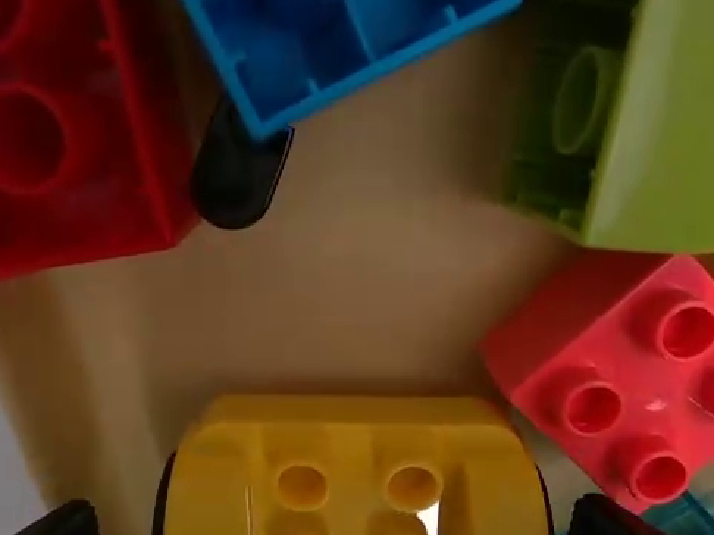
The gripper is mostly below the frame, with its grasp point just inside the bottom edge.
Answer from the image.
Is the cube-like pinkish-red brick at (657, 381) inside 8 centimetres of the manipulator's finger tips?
yes
